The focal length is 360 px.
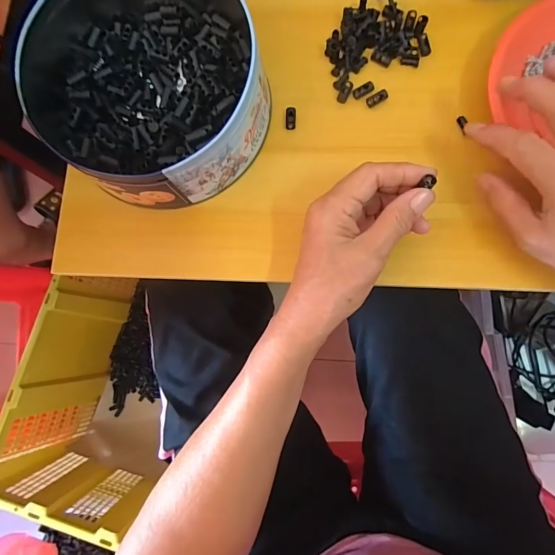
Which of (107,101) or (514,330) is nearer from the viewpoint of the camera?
(107,101)

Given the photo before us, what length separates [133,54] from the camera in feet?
1.091

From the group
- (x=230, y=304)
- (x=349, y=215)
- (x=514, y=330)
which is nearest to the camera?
(x=349, y=215)

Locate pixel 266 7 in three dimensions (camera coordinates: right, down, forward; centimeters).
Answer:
(-1.0, -25.2, 33.0)

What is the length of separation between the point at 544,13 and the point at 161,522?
49.8 cm

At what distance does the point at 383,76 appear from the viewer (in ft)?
1.059

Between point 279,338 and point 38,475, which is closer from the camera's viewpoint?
point 279,338

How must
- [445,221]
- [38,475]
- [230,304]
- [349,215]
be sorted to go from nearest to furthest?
1. [349,215]
2. [445,221]
3. [230,304]
4. [38,475]

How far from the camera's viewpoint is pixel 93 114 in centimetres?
32.1

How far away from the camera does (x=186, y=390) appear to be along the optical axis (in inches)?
14.19

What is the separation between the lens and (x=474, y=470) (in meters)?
0.342

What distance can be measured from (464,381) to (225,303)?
0.788 ft

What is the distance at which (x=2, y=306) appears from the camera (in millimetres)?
1059

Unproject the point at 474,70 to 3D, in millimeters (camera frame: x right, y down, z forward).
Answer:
(176, -185, 315)

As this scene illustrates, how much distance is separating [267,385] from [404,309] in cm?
15.8

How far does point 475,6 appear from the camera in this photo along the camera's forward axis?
319mm

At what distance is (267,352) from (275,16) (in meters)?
0.306

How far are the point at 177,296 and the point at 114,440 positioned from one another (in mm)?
599

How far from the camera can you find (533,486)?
1.173 ft

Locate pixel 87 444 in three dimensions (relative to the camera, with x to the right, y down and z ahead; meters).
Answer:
(-0.396, 0.349, 0.773)

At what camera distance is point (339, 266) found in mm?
242

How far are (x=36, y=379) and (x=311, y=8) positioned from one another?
69.4 centimetres

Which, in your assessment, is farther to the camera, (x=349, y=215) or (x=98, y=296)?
(x=98, y=296)
